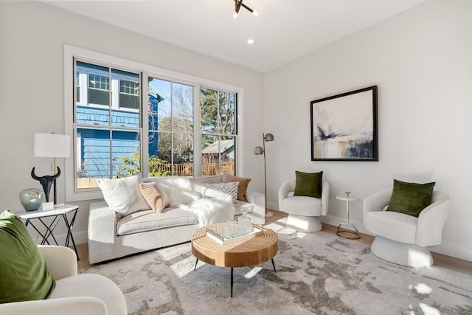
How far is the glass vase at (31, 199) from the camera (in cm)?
232.0
